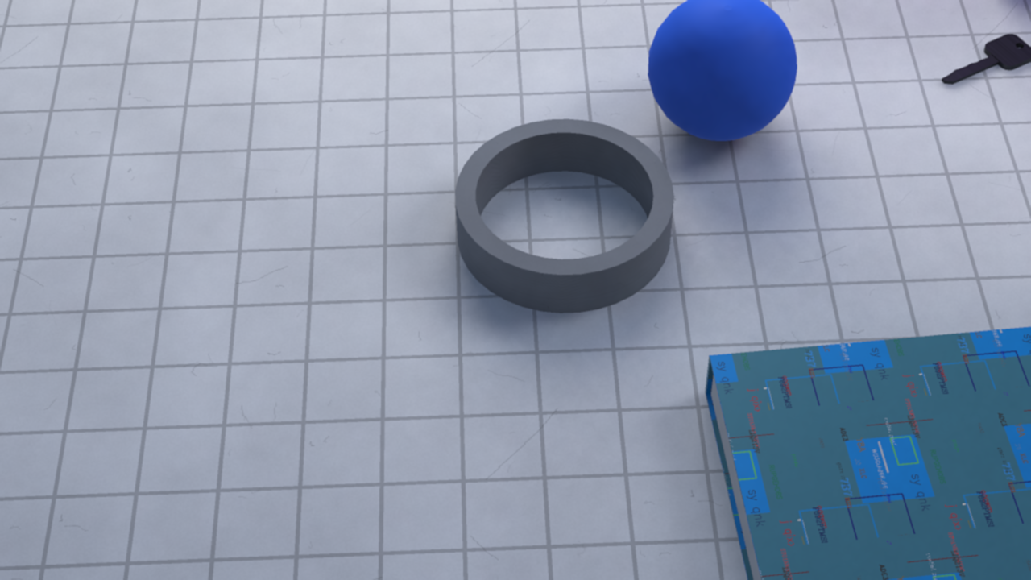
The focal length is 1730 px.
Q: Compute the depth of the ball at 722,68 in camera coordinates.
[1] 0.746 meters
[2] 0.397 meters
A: [1]
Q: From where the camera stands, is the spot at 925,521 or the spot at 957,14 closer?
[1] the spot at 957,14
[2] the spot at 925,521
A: [2]
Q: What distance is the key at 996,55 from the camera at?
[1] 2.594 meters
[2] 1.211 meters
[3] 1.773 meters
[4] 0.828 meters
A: [4]
